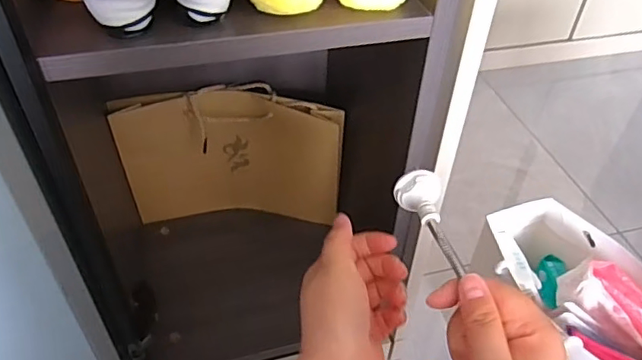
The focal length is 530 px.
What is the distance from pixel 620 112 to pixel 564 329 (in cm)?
89.3

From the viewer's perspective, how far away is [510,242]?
2.176 ft

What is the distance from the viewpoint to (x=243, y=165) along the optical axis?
2.625 ft

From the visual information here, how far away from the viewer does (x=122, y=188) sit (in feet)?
2.48

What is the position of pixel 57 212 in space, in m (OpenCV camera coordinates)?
(-0.204, 0.025, 0.411)

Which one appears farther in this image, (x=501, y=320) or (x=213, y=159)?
(x=213, y=159)

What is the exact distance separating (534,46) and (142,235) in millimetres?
1126

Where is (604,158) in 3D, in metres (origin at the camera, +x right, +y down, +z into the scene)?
(0.614, -0.047, 1.151)

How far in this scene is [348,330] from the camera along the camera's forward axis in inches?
13.54

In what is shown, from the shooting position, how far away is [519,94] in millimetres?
1315

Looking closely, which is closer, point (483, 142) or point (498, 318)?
point (498, 318)

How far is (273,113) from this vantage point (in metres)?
0.71

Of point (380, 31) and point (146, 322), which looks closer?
point (380, 31)

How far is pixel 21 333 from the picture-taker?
2.029 feet

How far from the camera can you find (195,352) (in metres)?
0.86

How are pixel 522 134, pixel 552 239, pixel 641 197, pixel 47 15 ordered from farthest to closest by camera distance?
pixel 522 134, pixel 641 197, pixel 552 239, pixel 47 15

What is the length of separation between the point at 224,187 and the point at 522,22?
975mm

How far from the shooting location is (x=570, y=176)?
1.11 m

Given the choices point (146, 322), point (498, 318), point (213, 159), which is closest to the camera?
point (498, 318)

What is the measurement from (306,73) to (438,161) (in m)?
0.31

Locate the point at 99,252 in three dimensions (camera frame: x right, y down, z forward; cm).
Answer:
(-19.1, 6.3, 45.8)

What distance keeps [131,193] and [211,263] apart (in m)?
0.19

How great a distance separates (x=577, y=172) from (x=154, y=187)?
0.85 m
